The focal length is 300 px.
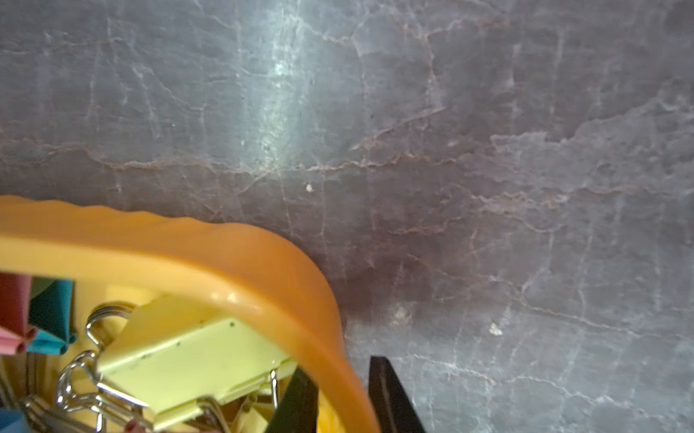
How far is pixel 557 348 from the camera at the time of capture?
0.129 m

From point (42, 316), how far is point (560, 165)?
8.16 inches

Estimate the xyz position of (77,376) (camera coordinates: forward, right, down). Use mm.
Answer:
(125, -116, 64)

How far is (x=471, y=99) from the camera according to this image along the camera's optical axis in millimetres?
108

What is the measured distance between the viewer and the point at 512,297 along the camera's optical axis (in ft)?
0.409

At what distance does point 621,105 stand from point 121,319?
0.683ft

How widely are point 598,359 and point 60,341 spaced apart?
0.724ft

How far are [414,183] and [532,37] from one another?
6.2cm

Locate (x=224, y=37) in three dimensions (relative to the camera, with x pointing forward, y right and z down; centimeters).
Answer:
(10.3, -4.4, -6.0)

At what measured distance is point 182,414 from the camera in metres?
0.102

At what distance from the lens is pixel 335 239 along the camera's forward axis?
0.119 metres

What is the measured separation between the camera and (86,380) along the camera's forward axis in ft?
0.412

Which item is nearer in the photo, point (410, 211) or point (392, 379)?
point (392, 379)

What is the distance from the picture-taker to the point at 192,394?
0.336 ft

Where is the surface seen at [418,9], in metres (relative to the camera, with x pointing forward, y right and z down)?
(0.102, 0.024, -0.067)

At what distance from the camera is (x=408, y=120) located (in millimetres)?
110

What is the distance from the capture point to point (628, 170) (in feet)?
0.375

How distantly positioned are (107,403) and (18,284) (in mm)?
61

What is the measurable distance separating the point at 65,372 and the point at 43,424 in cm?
2.5
